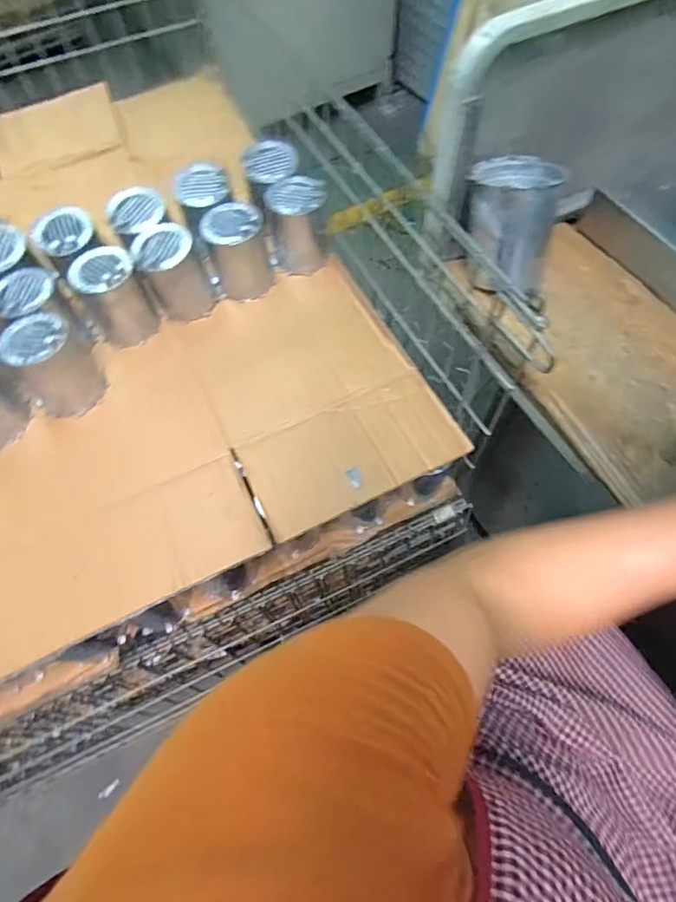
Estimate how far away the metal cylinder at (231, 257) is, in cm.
77.4
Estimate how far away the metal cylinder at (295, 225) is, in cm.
78.6
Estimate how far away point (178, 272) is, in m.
0.721
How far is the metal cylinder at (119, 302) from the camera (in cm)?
75.0
